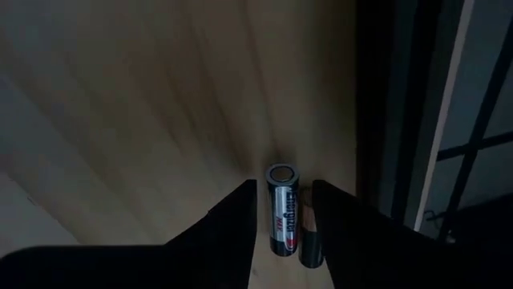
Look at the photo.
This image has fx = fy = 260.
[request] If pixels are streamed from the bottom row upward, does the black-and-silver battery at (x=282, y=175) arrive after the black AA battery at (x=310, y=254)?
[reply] yes
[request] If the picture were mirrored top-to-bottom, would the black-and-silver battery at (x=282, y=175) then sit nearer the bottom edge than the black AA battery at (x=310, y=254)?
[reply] yes
